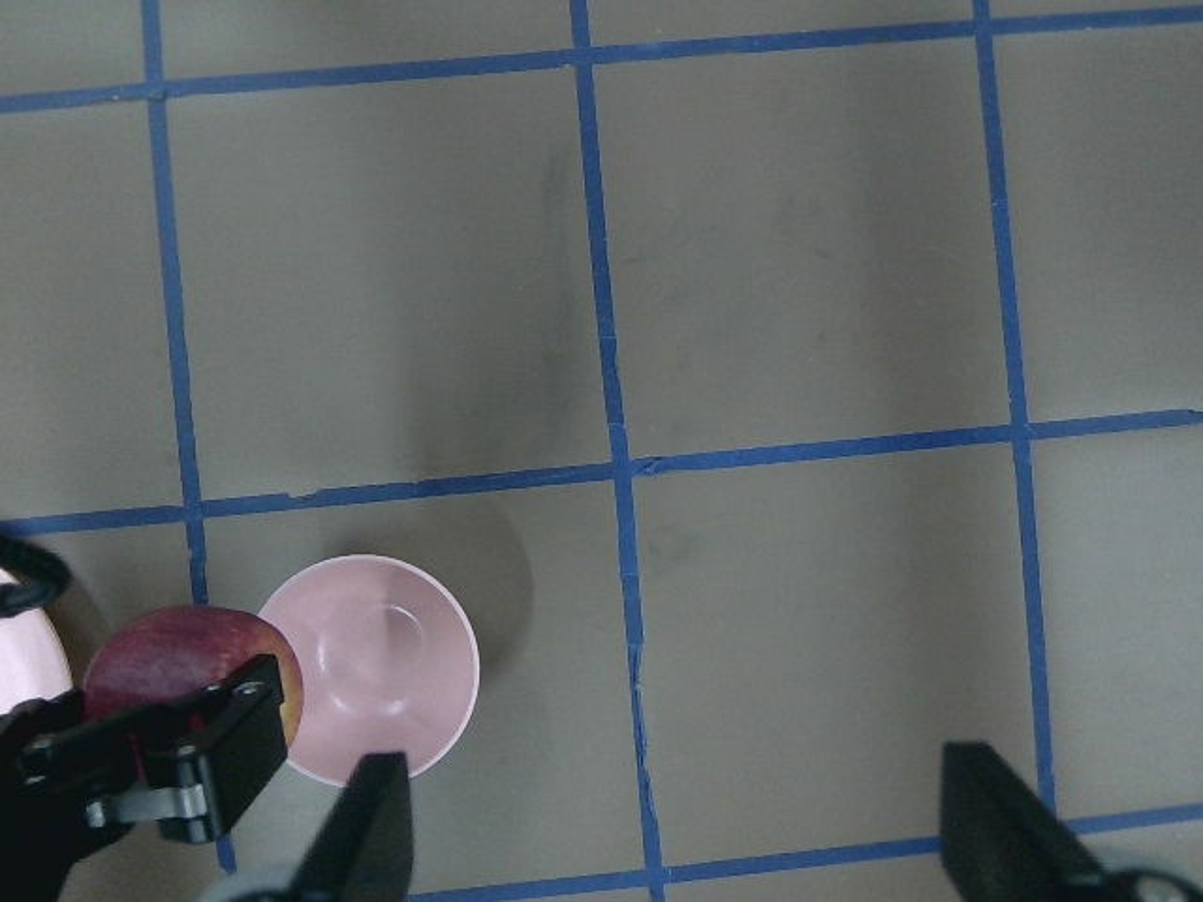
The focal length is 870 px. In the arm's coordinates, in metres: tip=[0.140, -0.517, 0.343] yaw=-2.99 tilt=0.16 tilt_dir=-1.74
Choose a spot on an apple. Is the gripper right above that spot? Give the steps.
Apple: at (170, 653)
Going straight down, the gripper lands at: (602, 584)
Error right in the picture ≈ -0.163 m
Error up in the picture ≈ -0.002 m
Picture right, in the arm's axes = (cos(yaw), sin(yaw)) = (cos(-2.99), sin(-2.99)) = (-0.989, -0.151)
Picture up, in the arm's axes = (-sin(yaw), cos(yaw)) = (0.151, -0.989)
Move = error right × picture right + error up × picture up = -0.163 × (-0.989, -0.151) + (-0.002) × (0.151, -0.989) = (0.161, 0.027) m
Target = tip + move = (0.140, -0.517) + (0.161, 0.027) = (0.301, -0.490) m
Length of the move = √(0.161² + 0.027²) = 0.163 m
Lined up (within 0.02 m)? 0.163 ≥ 0.02, so no
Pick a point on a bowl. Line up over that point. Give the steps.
Bowl: at (382, 639)
Going straight down, the gripper lands at: (602, 584)
Error right in the picture ≈ -0.126 m
Error up in the picture ≈ -0.027 m
Picture right, in the arm's axes = (cos(yaw), sin(yaw)) = (cos(-2.99), sin(-2.99)) = (-0.989, -0.151)
Picture up, in the arm's axes = (-sin(yaw), cos(yaw)) = (0.151, -0.989)
Move = error right × picture right + error up × picture up = -0.126 × (-0.989, -0.151) + (-0.027) × (0.151, -0.989) = (0.121, 0.046) m
Target = tip + move = (0.140, -0.517) + (0.121, 0.046) = (0.261, -0.471) m
Length of the move = √(0.121² + 0.046²) = 0.129 m
Lined up before moving (within 0.02 m)? 0.129 ≥ 0.02, so no
